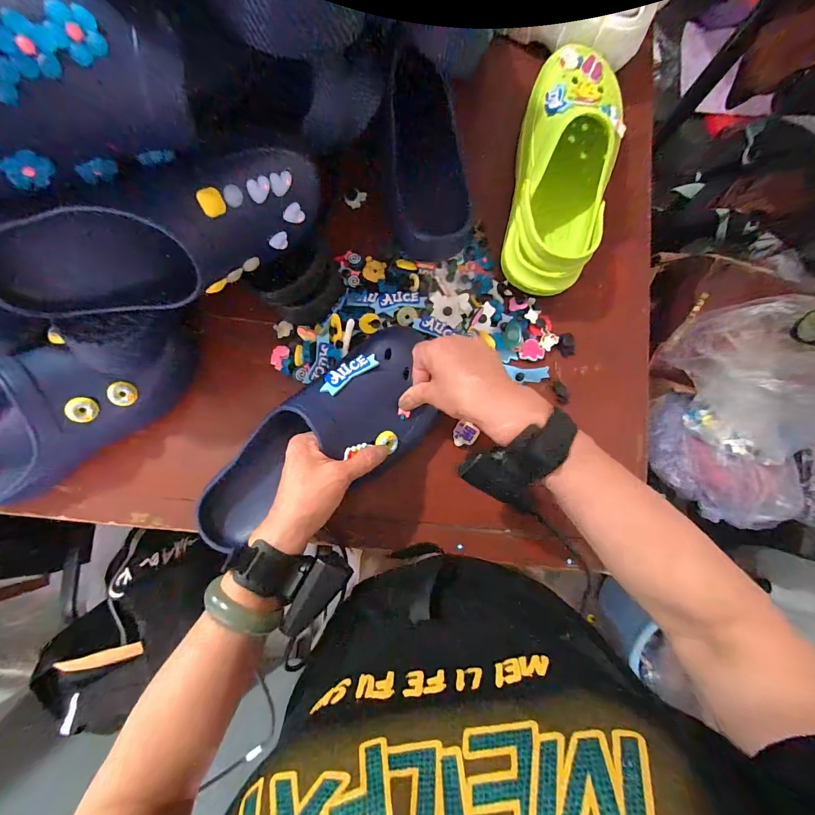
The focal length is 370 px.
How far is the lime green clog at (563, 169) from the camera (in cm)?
41.7
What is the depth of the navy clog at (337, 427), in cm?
36.9
